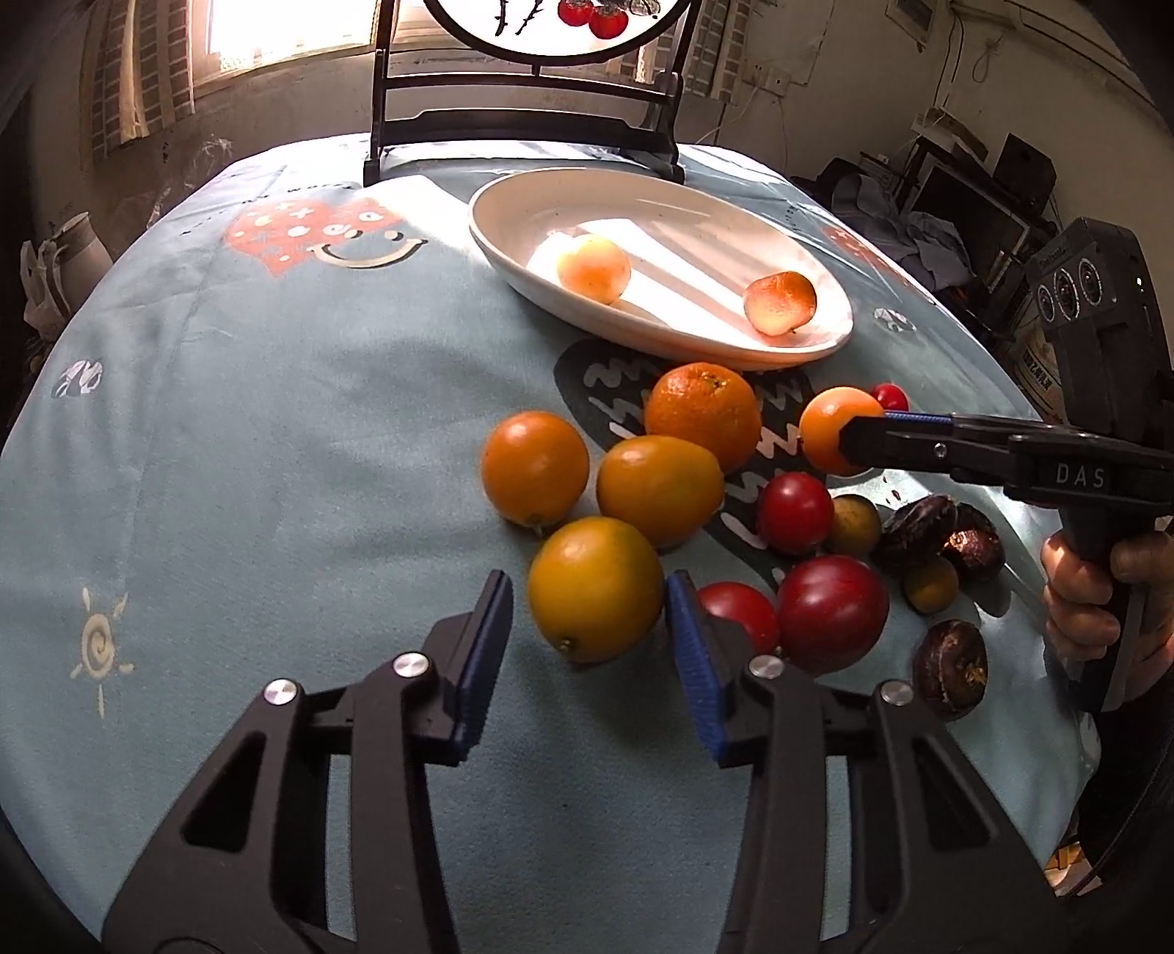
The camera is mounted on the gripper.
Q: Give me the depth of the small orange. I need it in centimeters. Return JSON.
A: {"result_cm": 21.9}
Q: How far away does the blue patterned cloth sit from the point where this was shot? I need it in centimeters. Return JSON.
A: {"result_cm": 15.1}
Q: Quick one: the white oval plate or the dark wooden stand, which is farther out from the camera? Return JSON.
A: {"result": "dark wooden stand"}
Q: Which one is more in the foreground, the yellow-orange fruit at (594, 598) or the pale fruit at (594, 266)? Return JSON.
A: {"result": "yellow-orange fruit"}
